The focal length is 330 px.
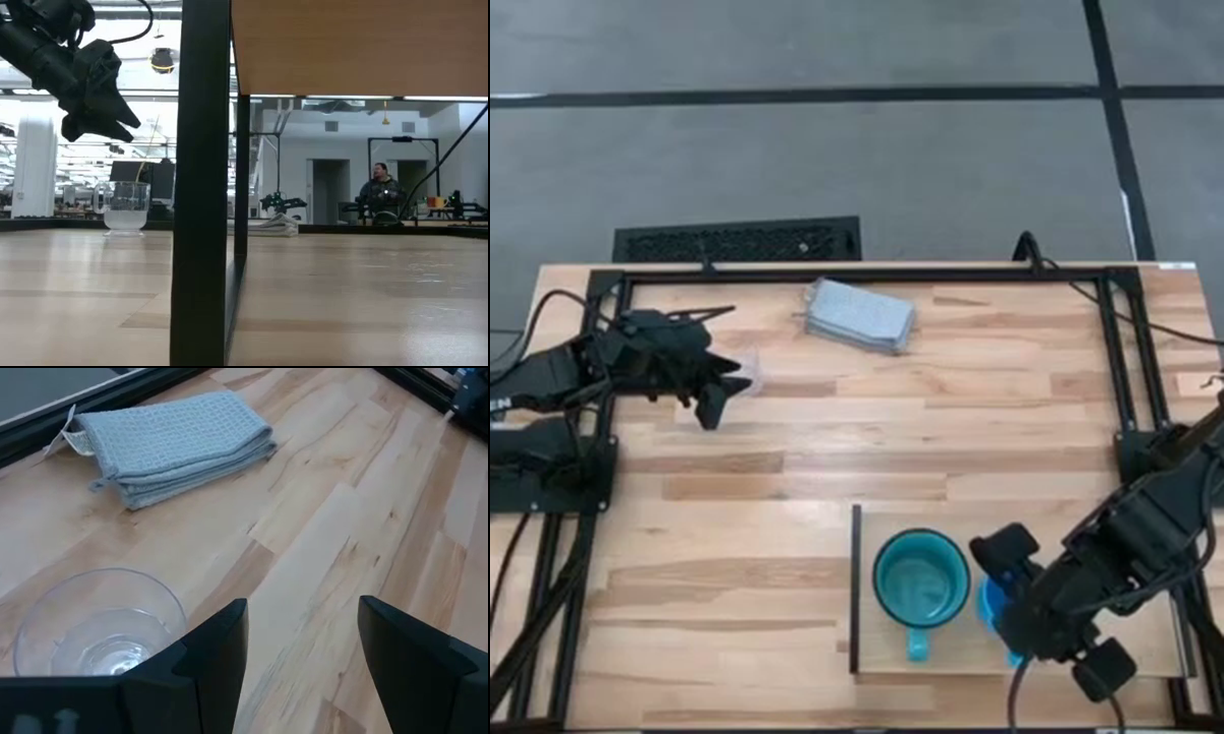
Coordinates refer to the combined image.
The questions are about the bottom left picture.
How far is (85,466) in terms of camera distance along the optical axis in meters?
0.309

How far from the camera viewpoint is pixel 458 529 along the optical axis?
0.394 m

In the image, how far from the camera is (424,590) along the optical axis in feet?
1.071

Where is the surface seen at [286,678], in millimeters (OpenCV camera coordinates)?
(32, 97, 247)

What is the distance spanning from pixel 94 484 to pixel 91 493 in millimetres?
28

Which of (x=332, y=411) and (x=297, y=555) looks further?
(x=332, y=411)

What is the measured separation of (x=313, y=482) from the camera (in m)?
0.374

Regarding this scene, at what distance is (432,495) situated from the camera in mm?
419

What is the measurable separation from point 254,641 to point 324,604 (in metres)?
0.075

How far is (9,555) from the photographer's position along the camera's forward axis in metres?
0.251

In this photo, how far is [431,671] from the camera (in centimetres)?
6.2

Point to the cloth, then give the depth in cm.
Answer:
[172,443], 33.1 cm

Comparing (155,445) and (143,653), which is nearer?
(143,653)

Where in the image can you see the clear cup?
[95, 626]

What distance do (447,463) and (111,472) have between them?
46.2cm

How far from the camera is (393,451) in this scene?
1.483 ft

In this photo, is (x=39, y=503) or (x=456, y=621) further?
(x=456, y=621)

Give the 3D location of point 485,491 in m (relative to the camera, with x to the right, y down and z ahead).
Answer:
(0.358, -0.088, 0.457)
